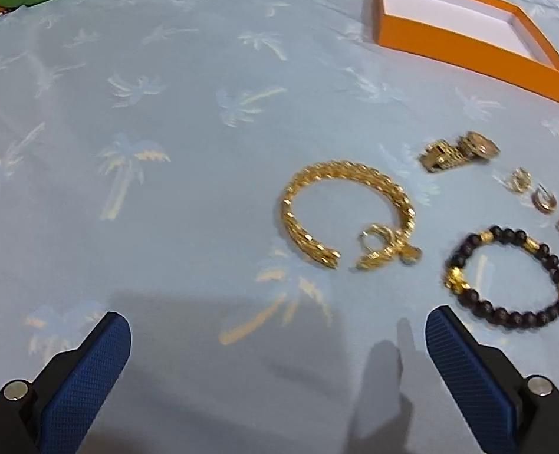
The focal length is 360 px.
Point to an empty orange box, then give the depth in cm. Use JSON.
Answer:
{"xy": [469, 50], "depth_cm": 25.6}

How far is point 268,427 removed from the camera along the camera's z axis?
4.30 inches

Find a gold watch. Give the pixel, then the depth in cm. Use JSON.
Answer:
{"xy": [457, 151], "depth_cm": 19.4}

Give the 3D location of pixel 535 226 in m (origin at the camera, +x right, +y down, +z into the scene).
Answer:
(0.143, 0.002, 0.167)

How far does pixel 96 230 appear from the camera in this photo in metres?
0.15

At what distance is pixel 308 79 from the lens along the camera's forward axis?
0.23 m

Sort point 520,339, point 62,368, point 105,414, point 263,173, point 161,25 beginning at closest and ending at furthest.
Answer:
point 62,368
point 105,414
point 520,339
point 263,173
point 161,25

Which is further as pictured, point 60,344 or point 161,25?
point 161,25

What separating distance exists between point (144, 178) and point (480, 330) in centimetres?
17.0

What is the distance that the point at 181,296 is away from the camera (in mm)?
135

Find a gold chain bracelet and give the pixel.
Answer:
(345, 218)

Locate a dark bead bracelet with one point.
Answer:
(507, 275)

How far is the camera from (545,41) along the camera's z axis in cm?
29.2

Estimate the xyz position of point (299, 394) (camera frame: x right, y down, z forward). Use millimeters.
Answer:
(7, 58, 117)

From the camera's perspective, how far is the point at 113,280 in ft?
0.45

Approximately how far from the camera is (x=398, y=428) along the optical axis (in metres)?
0.11

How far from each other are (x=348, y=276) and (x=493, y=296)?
0.07 meters

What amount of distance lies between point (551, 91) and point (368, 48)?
0.19 meters

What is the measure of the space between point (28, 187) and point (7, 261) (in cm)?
4.6

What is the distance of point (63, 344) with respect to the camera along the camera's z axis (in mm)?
118

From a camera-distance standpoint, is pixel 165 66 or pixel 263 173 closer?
pixel 263 173
